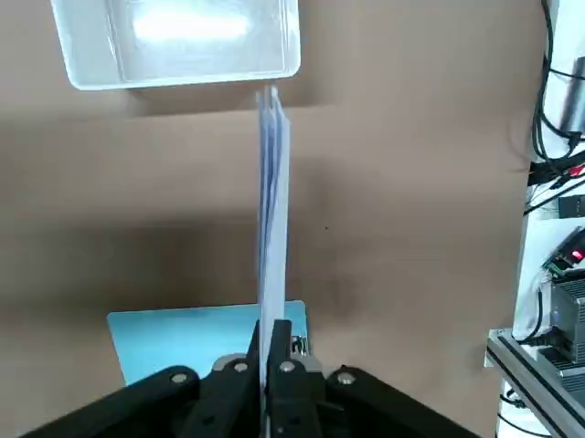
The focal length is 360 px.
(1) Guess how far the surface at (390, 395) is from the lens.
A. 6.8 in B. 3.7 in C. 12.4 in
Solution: B. 3.7 in
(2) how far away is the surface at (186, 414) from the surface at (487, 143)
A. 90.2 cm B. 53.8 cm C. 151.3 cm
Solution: B. 53.8 cm
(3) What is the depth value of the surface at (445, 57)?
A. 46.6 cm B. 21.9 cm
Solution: A. 46.6 cm
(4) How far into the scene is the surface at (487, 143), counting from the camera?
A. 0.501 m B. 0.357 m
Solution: A. 0.501 m
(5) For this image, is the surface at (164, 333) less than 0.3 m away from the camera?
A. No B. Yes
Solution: A. No
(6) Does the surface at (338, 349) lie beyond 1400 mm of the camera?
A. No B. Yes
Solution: A. No
